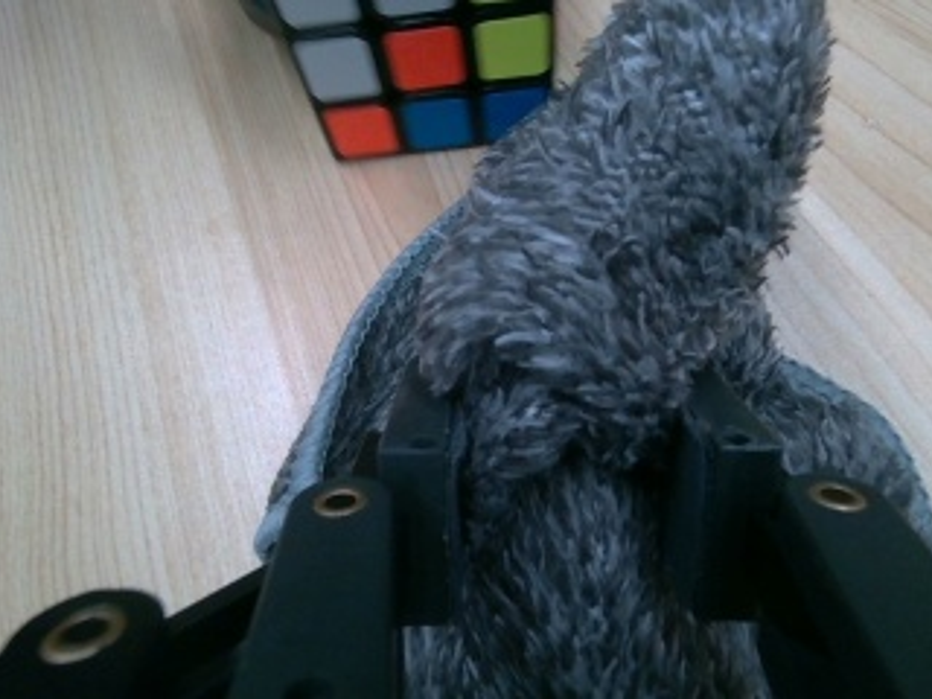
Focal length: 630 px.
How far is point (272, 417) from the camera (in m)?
0.131
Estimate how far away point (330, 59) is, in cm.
13.6
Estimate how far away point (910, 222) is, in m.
0.142
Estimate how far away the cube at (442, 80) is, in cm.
14.1
